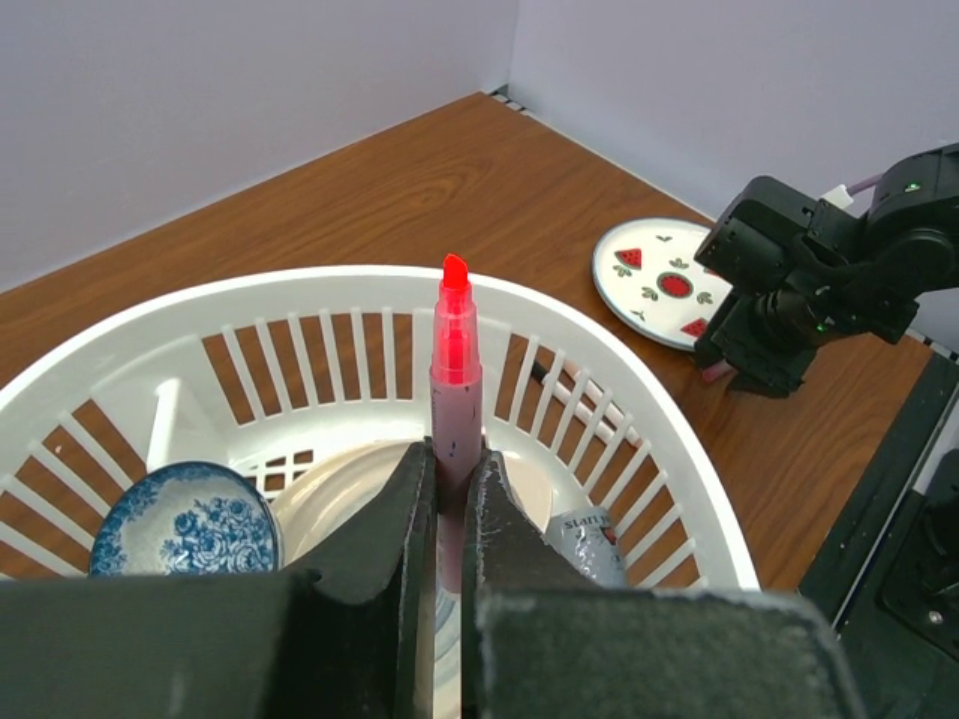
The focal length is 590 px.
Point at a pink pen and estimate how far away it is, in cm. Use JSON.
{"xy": [454, 370], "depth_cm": 11.9}
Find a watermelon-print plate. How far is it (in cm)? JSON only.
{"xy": [648, 276], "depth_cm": 65.3}
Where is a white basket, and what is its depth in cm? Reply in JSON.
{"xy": [147, 363], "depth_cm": 37.5}
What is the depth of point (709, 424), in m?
0.544
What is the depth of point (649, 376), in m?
0.364
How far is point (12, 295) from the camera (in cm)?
56.0
